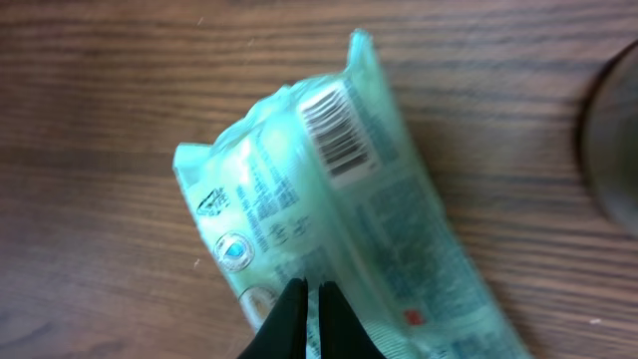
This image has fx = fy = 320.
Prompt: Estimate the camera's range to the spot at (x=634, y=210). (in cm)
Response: The spot at (x=634, y=210) appears at a camera distance of 9.4 cm.

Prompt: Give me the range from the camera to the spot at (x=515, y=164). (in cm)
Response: Looking through the camera, the spot at (x=515, y=164) is about 10.1 cm away.

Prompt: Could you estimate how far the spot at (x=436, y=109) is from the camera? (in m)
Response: The range from the camera to the spot at (x=436, y=109) is 0.106 m.

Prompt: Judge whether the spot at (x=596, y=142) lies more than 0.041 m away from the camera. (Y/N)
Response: Y

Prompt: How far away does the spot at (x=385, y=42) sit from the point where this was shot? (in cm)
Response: Seen from the camera, the spot at (x=385, y=42) lies at a depth of 10.8 cm.

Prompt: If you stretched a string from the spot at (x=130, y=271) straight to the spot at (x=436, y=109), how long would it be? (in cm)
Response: The distance separating the spot at (x=130, y=271) and the spot at (x=436, y=109) is roughly 14.8 cm.

